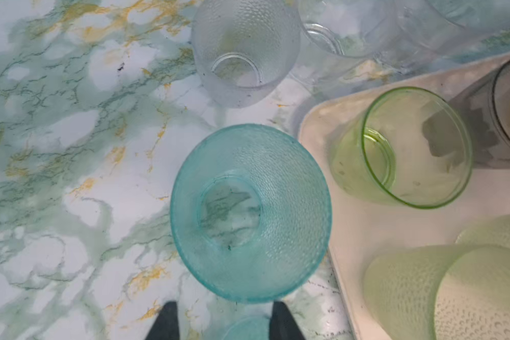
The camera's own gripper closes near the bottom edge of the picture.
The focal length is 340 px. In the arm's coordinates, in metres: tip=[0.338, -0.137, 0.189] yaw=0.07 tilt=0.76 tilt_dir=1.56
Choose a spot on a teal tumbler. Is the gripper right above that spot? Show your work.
Teal tumbler: at (249, 201)
Spot straight below the gripper: (206, 286)
Gap right in the picture ≈ 0.040 m
Gap up in the picture ≈ 0.046 m
Picture right, in the arm's axes = (cos(yaw), sin(yaw)) = (cos(0.07), sin(0.07)) = (0.998, 0.070)
Picture up, in the arm's axes = (-sin(yaw), cos(yaw)) = (-0.070, 0.998)
Move = gap right × picture right + gap up × picture up = 0.040 × (0.998, 0.070) + 0.046 × (-0.070, 0.998) = (0.037, 0.049) m
Goal = tip + move = (0.338, -0.137) + (0.037, 0.049) = (0.375, -0.088) m
Distance to move = √(0.037² + 0.049²) = 0.061 m
Lined up (within 0.02 m)? 0.061 ≥ 0.02, so no
